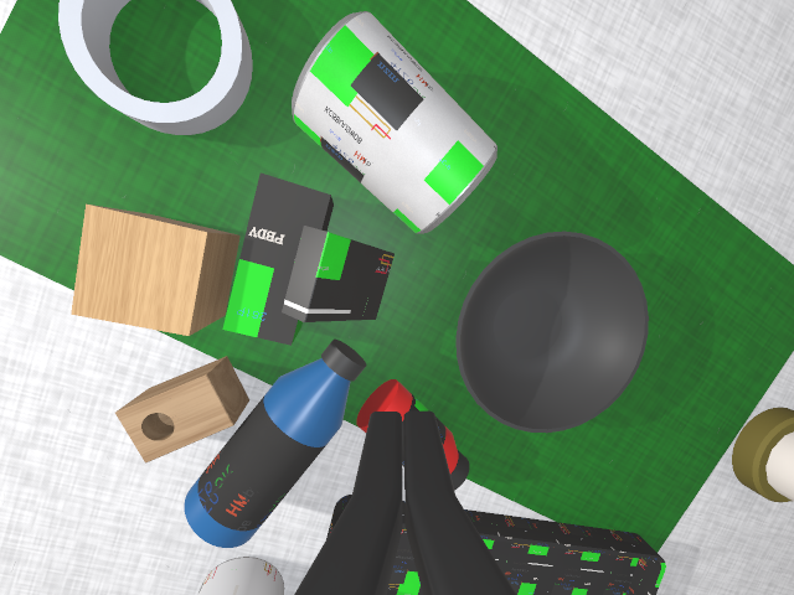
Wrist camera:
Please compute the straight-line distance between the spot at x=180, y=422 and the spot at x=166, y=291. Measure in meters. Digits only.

0.09

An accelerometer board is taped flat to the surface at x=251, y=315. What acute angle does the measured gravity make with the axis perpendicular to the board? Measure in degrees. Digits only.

0

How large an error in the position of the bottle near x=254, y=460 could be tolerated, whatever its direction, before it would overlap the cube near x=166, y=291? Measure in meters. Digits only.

0.06

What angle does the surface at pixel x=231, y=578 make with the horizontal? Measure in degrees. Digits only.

90

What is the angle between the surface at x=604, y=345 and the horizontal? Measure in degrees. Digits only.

51

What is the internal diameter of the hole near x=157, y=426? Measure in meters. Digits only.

0.02

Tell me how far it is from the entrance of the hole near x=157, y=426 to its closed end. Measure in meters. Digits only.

0.02

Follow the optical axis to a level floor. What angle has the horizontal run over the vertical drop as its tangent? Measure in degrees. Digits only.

12

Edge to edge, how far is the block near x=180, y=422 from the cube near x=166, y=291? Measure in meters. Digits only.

0.03

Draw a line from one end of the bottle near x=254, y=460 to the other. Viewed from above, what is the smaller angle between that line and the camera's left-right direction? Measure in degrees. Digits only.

51

